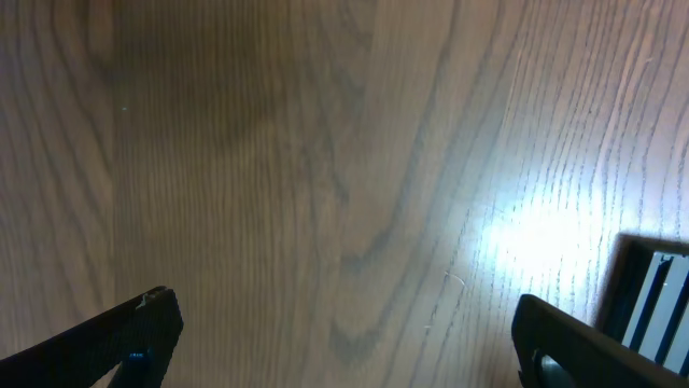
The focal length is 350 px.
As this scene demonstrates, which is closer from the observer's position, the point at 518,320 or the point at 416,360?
the point at 518,320

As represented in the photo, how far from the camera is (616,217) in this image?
24.7 centimetres

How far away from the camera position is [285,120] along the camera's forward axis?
0.804ft

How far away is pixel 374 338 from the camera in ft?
0.910

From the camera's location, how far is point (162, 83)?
0.244 metres

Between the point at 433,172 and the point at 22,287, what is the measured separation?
0.343m

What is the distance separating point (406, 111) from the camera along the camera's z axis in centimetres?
23.9

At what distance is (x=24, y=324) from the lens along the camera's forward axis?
0.293 m

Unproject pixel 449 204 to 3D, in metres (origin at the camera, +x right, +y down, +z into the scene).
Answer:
(0.078, 0.008, 0.251)

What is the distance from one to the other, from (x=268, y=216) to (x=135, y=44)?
15.0 centimetres

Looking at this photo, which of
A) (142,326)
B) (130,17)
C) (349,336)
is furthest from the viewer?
(349,336)

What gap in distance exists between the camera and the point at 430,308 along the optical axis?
0.884 ft

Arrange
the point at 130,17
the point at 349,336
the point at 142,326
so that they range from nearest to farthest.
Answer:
the point at 142,326
the point at 130,17
the point at 349,336

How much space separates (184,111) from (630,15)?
30.1 centimetres

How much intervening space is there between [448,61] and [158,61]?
198 mm

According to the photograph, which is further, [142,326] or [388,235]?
[388,235]

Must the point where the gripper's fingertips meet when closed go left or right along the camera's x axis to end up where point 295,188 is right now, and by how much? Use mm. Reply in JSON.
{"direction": "left", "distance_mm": 33}

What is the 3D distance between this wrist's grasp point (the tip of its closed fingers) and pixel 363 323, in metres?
0.194

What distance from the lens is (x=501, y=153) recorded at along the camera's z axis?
0.793 ft

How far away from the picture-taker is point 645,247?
0.244m

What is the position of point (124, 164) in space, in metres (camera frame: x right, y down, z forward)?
(-0.162, -0.021, 0.258)

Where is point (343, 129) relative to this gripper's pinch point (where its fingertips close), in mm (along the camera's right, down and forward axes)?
(2, -79, 149)

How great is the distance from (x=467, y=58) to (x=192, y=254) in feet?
0.805

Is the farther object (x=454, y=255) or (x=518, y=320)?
(x=454, y=255)

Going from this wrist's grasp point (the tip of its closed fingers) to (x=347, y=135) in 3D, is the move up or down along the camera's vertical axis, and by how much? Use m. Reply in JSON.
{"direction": "up", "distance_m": 0.075}

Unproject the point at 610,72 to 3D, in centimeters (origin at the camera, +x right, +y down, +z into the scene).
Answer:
(17.7, -7.9, 22.7)

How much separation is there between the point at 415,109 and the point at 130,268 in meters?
0.251
